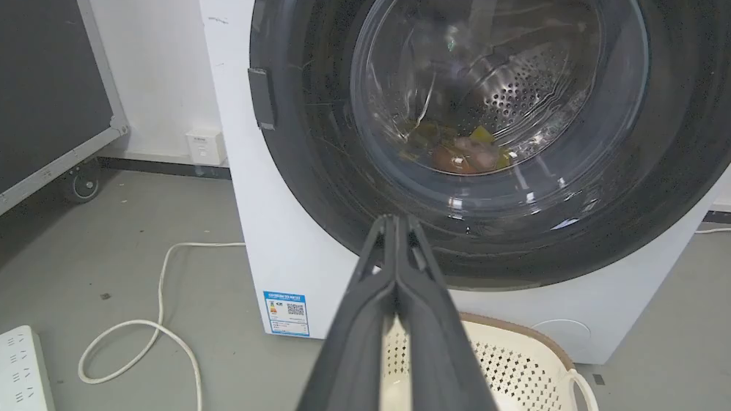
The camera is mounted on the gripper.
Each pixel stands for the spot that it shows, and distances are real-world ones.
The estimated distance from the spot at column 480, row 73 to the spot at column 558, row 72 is 0.09 m.
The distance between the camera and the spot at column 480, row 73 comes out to 0.40 m.
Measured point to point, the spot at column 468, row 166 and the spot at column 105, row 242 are 0.92 m apart.
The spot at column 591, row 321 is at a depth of 0.54 m.
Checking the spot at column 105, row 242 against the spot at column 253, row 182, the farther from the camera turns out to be the spot at column 105, row 242.
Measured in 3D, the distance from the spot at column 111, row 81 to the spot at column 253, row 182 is 0.84 m.
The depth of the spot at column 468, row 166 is 0.46 m.
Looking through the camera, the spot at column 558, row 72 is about 0.38 m away.
